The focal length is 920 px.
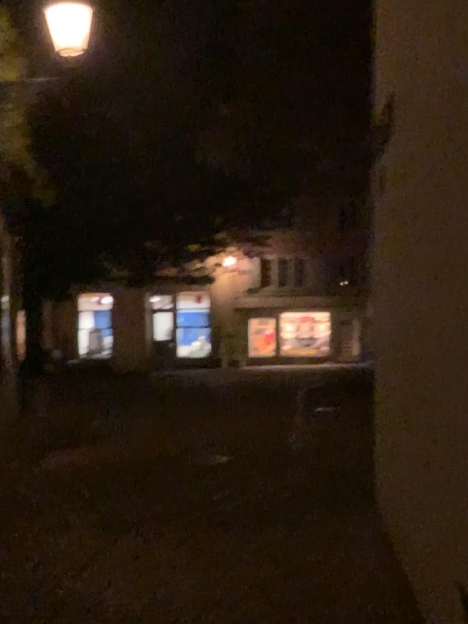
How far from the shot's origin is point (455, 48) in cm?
278

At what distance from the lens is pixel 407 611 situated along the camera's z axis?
4098 mm

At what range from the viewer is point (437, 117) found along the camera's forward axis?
3070 mm

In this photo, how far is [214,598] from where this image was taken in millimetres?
4692

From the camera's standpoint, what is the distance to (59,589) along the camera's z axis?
16.1 feet

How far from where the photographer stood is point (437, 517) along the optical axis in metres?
3.10
